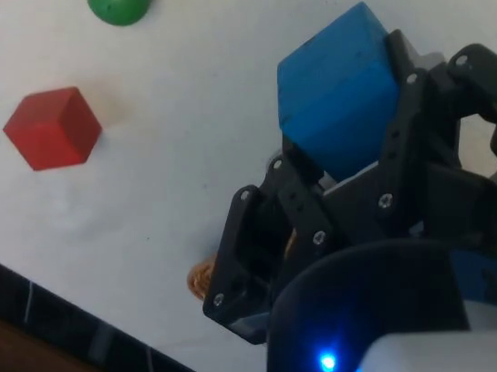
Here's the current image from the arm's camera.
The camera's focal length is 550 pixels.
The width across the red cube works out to 0.067 m.
